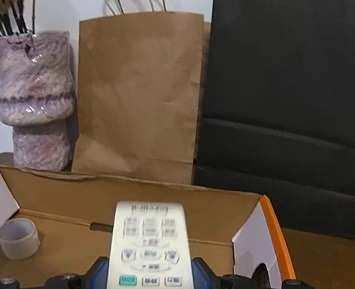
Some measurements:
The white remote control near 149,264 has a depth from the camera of 125 millimeters.
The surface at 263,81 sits 318 millimeters from the camera.
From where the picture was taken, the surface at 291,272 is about 171 millimeters away.
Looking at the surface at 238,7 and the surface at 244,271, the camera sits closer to the surface at 244,271.
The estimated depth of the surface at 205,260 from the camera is 277 millimeters.
